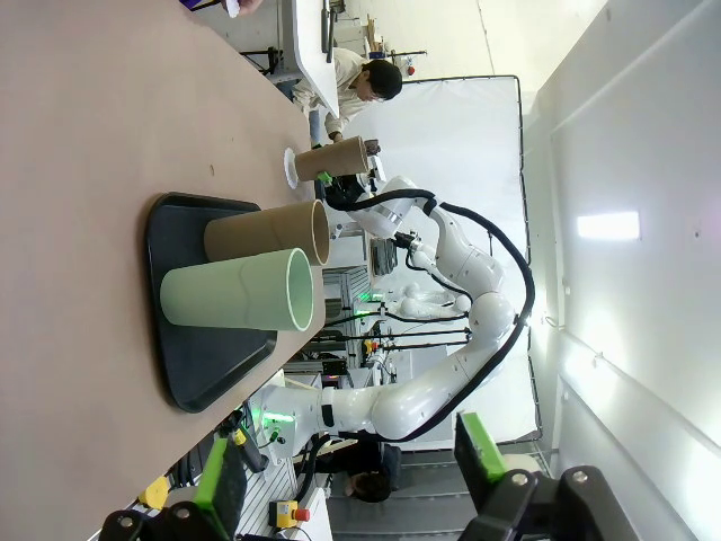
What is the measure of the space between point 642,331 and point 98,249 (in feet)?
9.893

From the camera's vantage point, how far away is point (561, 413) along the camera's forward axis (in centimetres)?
365.0

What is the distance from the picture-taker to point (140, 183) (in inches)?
15.37

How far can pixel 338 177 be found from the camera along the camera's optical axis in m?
0.984

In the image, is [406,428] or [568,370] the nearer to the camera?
[406,428]

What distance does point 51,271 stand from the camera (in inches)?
10.53

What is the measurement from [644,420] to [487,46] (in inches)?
144.29

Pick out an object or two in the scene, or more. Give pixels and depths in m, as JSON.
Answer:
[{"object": "tray", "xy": [181, 365], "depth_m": 0.454}, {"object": "mint green cup", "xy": [238, 295], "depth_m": 0.392}]

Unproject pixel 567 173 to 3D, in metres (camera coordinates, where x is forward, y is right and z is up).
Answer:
(3.367, 1.996, 0.991)

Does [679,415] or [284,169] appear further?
[679,415]

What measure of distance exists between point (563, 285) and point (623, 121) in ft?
5.849

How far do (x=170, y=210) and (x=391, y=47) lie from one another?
13.321ft

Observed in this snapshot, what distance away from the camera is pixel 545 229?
3.717 meters

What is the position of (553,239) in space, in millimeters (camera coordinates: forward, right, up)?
(3715, 1992, 396)

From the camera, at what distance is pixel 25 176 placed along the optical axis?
9.29 inches

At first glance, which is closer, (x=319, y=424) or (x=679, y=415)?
(x=319, y=424)

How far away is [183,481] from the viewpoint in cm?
62.5

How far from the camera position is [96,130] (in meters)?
0.315
